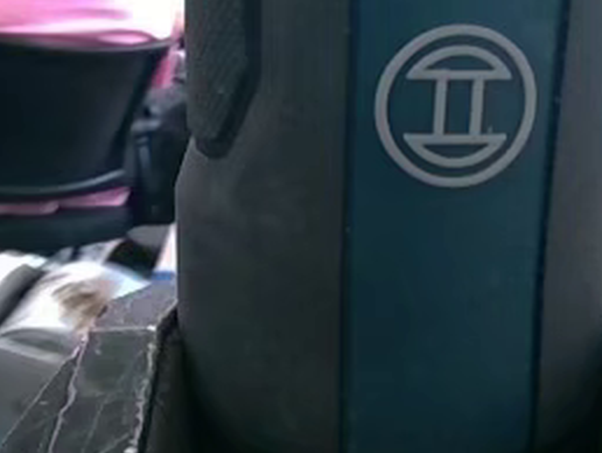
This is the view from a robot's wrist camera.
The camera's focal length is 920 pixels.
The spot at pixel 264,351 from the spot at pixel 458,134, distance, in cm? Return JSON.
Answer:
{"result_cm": 2.3}
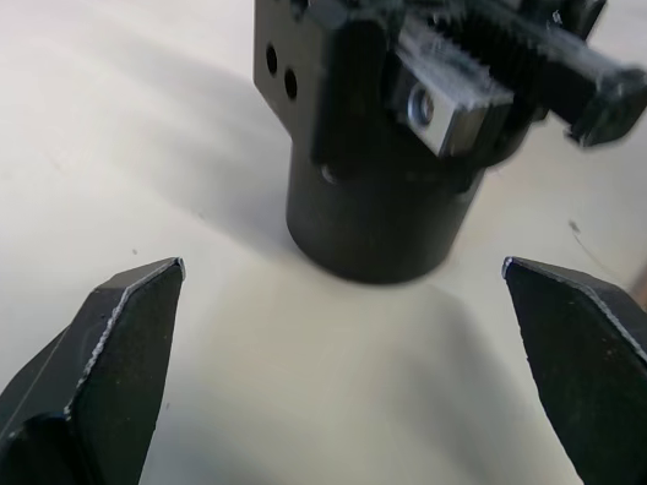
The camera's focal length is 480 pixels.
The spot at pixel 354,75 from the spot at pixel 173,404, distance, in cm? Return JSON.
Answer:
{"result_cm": 6.7}
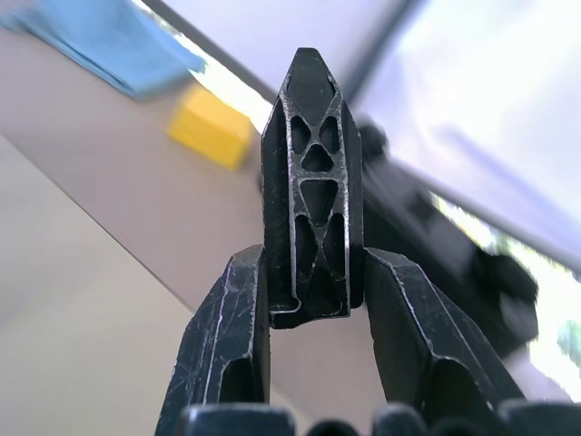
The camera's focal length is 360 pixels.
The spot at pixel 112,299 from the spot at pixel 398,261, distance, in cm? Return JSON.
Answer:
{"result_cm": 23.0}
